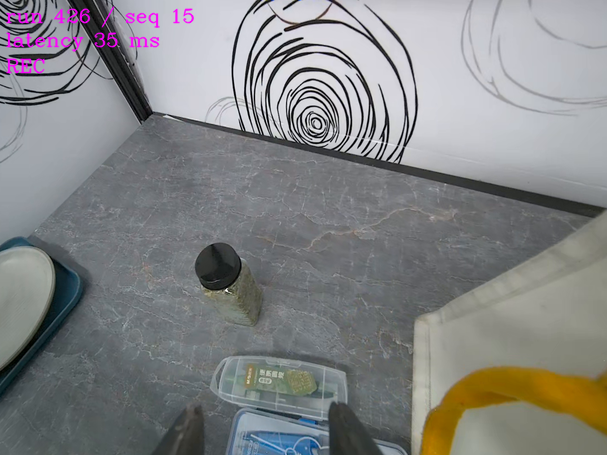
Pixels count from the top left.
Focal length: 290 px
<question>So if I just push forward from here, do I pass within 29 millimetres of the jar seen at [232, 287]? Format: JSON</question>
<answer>{"estimate": false}</answer>
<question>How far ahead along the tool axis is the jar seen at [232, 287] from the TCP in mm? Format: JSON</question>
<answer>{"estimate_mm": 168}</answer>
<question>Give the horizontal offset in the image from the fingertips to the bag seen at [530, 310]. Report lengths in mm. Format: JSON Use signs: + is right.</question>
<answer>{"right_mm": 147}</answer>
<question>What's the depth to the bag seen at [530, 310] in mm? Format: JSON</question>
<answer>{"estimate_mm": 159}</answer>
